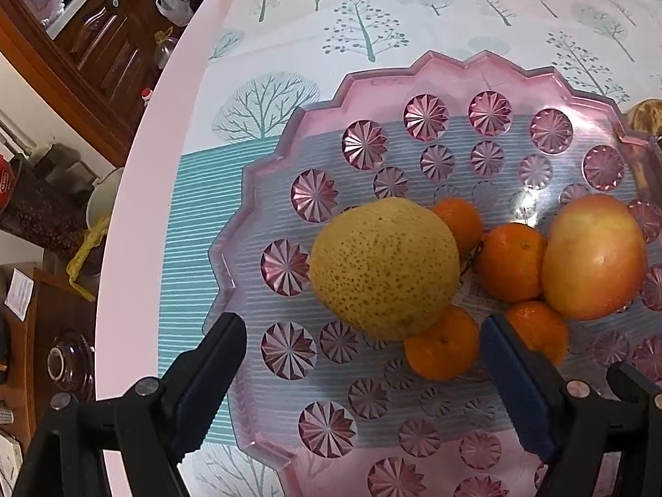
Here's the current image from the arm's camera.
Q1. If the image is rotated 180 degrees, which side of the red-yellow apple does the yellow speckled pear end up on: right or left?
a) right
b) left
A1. a

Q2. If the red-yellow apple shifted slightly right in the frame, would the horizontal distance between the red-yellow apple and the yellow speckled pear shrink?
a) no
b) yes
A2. a

